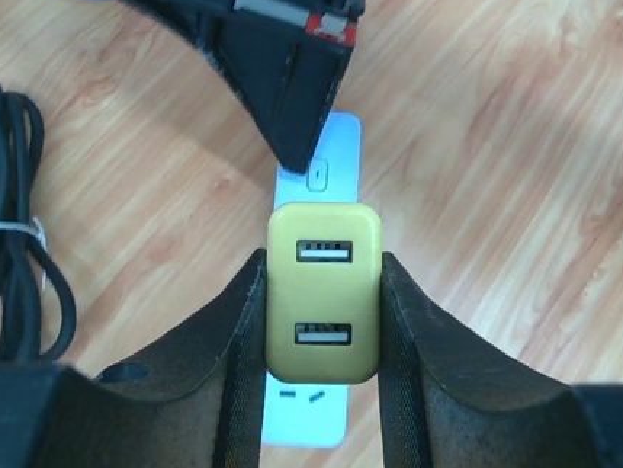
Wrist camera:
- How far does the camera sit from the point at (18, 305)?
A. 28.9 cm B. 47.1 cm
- A. 28.9 cm
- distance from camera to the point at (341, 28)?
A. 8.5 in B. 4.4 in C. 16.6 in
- A. 8.5 in
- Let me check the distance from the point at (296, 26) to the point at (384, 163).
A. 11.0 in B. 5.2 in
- B. 5.2 in
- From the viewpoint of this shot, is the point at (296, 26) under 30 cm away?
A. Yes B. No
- A. Yes
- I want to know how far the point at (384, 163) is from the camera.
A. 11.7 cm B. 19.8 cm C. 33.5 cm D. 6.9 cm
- C. 33.5 cm
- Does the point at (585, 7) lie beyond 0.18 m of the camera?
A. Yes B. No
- A. Yes
